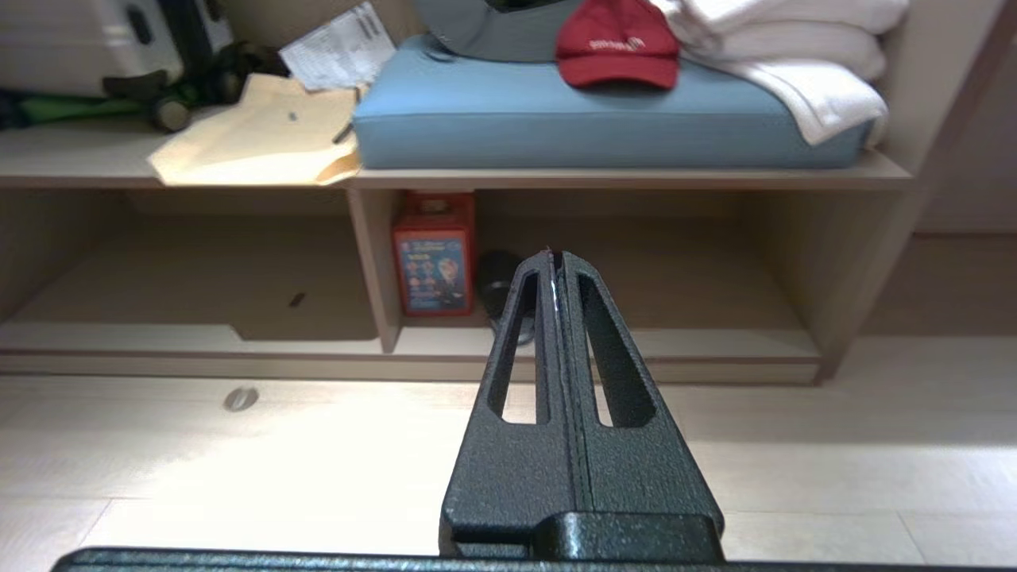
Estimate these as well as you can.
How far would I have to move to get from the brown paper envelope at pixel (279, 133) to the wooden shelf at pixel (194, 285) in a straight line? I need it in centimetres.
48.0 centimetres
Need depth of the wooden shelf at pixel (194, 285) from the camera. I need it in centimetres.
111.4 centimetres
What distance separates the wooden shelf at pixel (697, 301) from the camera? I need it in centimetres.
105.8 centimetres
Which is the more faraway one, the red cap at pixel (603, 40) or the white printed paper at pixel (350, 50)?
the white printed paper
